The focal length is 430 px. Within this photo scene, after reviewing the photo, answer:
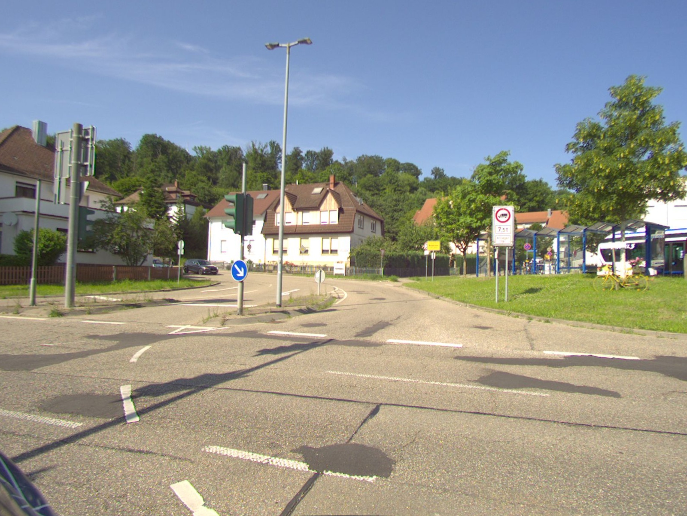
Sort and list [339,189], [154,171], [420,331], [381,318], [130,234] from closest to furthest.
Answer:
1. [420,331]
2. [381,318]
3. [130,234]
4. [339,189]
5. [154,171]

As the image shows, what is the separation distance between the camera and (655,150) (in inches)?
632

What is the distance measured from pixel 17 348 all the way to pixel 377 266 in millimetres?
37140

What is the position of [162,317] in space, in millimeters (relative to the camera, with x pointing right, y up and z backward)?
(-5831, -1854, -13814)

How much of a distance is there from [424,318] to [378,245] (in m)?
33.9

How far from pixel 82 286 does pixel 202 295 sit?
7.24 meters

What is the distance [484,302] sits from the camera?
17795mm

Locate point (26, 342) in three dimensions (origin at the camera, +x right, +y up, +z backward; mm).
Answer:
(-6647, -1720, -9024)

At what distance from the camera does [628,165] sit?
16794mm

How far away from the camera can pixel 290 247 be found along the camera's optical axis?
50.7 metres

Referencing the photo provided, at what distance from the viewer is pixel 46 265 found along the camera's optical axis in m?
24.1

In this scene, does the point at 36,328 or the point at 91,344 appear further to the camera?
the point at 36,328

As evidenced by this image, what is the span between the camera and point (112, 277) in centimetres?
3208

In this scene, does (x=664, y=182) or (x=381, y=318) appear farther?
(x=664, y=182)

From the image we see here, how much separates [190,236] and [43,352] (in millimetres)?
63030

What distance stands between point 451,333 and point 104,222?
27.2 meters

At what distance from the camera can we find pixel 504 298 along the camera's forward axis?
713 inches

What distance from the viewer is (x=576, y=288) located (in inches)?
714

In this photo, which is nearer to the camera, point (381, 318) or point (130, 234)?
point (381, 318)

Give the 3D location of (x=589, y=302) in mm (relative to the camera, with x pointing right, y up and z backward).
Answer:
(8388, -1470, -14544)

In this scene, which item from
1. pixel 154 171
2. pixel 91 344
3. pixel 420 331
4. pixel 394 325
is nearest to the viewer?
pixel 91 344

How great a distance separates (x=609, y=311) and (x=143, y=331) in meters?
12.9

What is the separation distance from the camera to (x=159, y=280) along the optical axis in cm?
3126
